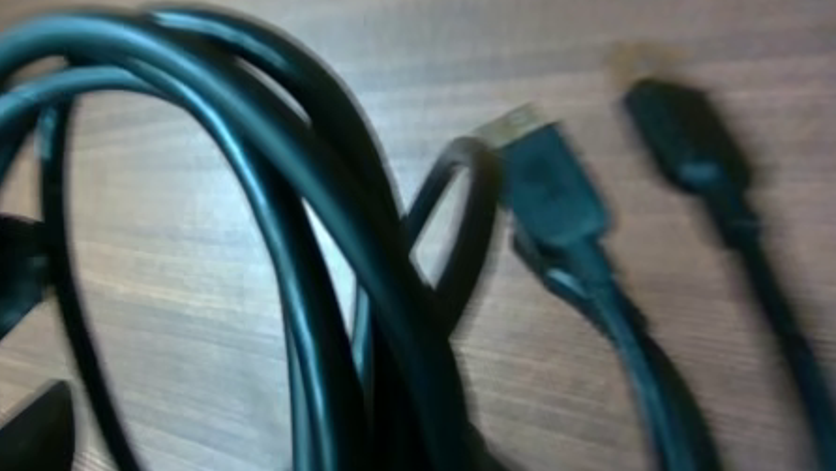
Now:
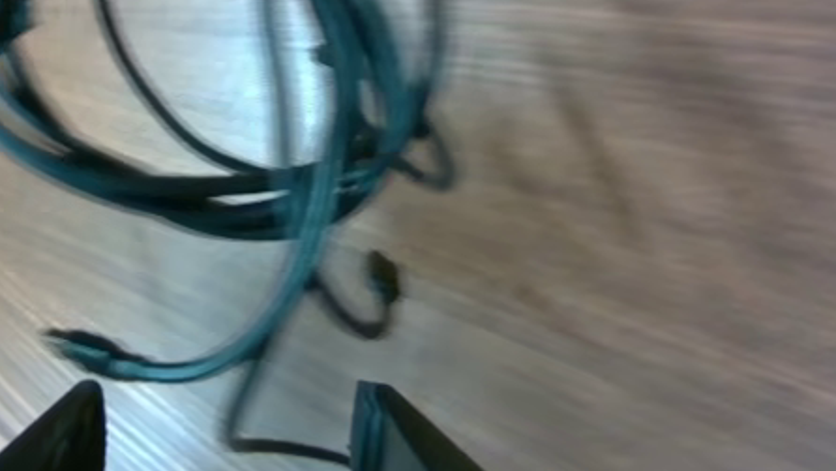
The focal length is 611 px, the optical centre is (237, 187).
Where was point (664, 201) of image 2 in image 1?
[697, 272]
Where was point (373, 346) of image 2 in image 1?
hidden
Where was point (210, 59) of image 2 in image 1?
[222, 192]
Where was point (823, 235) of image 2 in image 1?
out of view
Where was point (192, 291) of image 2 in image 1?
[240, 429]
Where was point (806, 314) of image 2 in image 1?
out of view
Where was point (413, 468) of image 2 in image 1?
on the gripper
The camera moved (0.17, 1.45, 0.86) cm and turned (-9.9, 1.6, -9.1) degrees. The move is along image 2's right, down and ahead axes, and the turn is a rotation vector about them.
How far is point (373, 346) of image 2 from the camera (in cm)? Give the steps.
Same point in image 1: hidden, so can't triangulate
Depth ≈ 31.6 cm
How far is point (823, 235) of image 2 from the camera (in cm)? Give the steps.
Same point in image 1: out of view, so can't triangulate
Depth ≈ 22.1 cm
